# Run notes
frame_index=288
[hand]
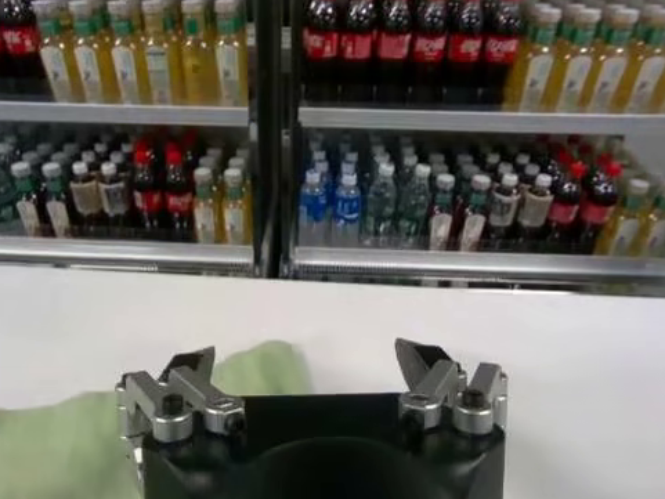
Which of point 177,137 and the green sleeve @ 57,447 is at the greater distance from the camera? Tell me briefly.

point 177,137

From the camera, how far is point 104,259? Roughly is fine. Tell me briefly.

Approximately 41 inches.

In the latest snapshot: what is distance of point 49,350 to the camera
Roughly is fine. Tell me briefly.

I'd say 10 inches.

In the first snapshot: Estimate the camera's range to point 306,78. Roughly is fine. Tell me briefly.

The camera is 37 inches from point 306,78.

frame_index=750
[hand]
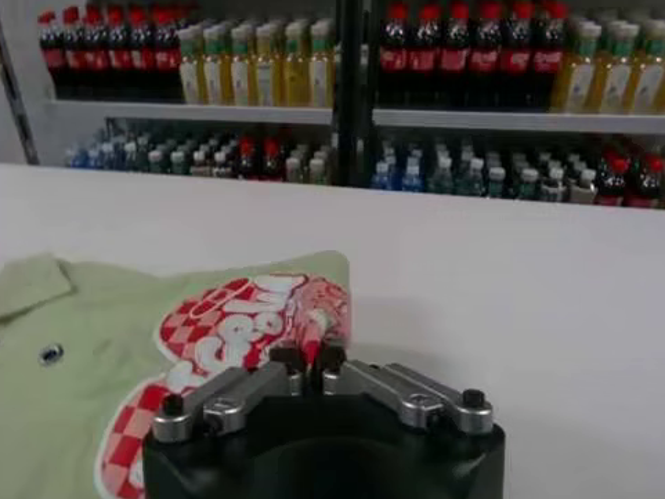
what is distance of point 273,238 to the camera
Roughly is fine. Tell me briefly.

17 inches or so.

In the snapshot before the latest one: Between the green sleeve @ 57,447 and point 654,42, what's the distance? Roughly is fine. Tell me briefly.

Best guess: 46 inches.

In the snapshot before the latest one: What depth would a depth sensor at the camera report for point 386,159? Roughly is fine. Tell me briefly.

Maybe 42 inches.

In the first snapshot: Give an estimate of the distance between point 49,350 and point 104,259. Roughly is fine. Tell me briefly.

Looks like 35 inches.

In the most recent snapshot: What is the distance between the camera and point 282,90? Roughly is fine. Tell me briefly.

Maybe 49 inches.

